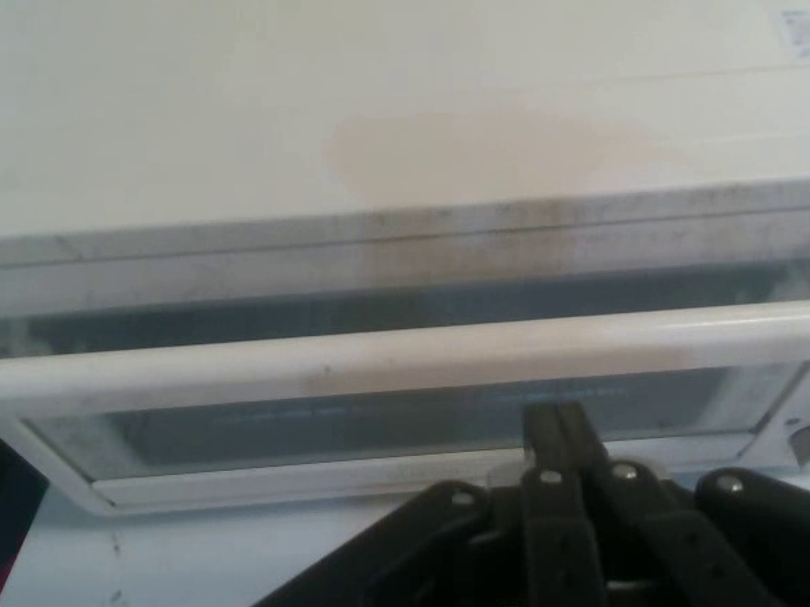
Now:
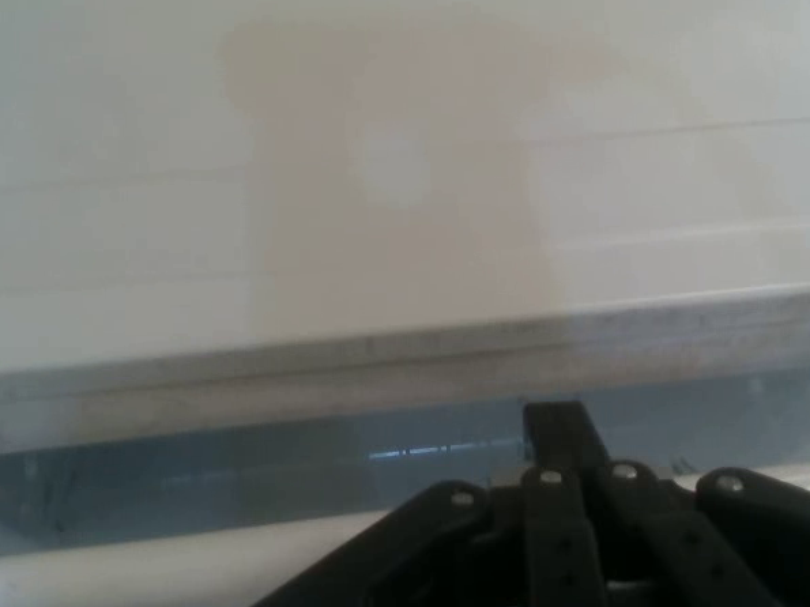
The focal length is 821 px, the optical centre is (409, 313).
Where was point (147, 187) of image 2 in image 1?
[195, 122]
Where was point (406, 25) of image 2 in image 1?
[386, 18]
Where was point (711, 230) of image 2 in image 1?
[591, 153]
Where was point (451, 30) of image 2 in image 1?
[419, 21]
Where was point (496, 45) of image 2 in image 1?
[450, 31]
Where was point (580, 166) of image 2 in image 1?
[501, 111]
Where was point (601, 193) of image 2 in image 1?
[514, 129]
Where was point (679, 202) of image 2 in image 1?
[571, 134]
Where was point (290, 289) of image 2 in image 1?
[286, 187]
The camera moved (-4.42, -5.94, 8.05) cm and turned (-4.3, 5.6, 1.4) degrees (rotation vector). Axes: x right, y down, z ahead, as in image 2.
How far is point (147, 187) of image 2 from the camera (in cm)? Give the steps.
Match in image 1: (195, 122)
Lens distortion: small
Corrected for the turn = (195, 122) rotated by (4.3, -5.6, -1.4) degrees = (96, 55)
Shift in y = 55 − 187 = -132 px
Pixels from centre = 55 − 313 = -258 px
Depth = (focal length × move down − pixels from centre × move ahead) / shift = (821 × (-5.94) − (-258) × 8.05) / (-132) = (-4876.74 − (-2076.9)) / (-132) = -2799.84 / (-132) = 21.2 cm
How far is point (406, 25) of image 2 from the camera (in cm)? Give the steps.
Match in image 1: (386, 18)
Lens distortion: small
Corrected for the turn = (386, 18) rotated by (4.3, -5.6, -1.4) degrees = (295, -55)
Shift in x = 295 − 406 = -111 px
Pixels from centre = 295 − 409 = -114 px
Depth = (focal length × move right − pixels from centre × move ahead) / shift = (821 × (-4.42) − (-114) × 8.05) / (-111) = (-3628.82 − (-917.7)) / (-111) = -2711.12 / (-111) = 24.4 cm
